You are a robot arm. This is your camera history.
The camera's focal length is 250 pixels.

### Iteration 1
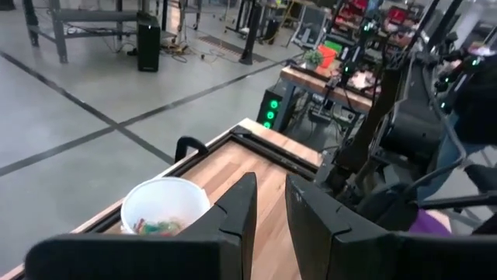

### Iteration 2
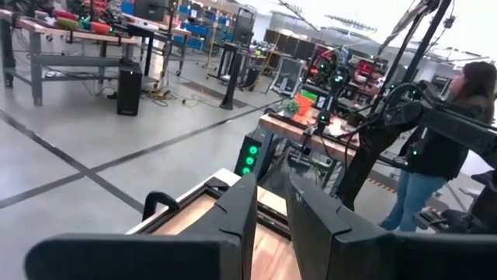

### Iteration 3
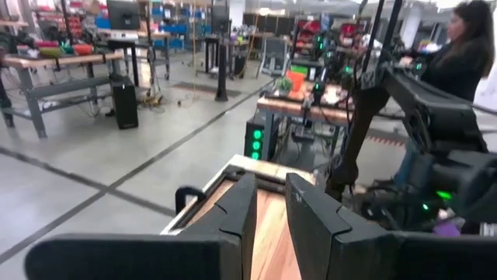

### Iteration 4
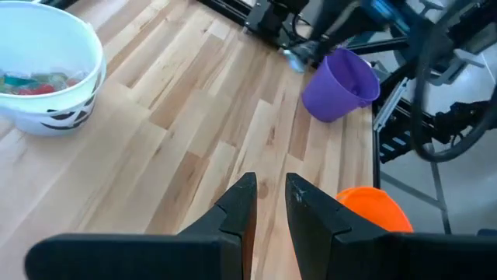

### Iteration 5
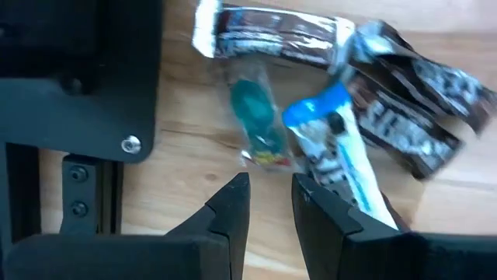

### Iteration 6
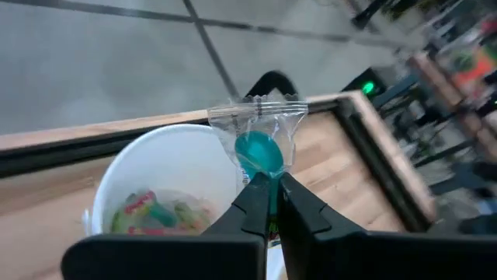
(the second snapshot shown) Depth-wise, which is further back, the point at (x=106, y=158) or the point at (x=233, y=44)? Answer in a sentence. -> The point at (x=233, y=44) is more distant.
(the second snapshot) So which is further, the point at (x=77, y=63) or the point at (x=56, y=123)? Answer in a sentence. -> It's the point at (x=77, y=63).
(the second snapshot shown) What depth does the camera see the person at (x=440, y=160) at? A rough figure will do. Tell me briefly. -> Maybe 5 feet.
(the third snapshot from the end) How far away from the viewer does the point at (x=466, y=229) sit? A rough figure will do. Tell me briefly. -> Roughly 6 feet from the viewpoint.
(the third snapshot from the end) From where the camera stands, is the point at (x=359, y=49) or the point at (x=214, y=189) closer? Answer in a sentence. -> The point at (x=214, y=189) is nearer the lens.
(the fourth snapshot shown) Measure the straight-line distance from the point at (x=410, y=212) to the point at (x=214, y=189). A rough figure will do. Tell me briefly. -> ~6 feet
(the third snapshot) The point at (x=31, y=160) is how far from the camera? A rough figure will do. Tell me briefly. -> Approximately 8 feet.
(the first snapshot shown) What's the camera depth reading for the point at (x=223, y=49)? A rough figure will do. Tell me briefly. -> Estimated at 17 feet.
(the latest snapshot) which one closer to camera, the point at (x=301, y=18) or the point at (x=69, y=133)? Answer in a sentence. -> The point at (x=69, y=133) is the nearer one.
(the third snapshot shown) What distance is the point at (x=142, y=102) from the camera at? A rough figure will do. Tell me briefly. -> Maybe 14 feet.
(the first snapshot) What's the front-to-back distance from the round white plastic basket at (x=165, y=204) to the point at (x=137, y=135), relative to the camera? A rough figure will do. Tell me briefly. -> Approximately 5 feet.
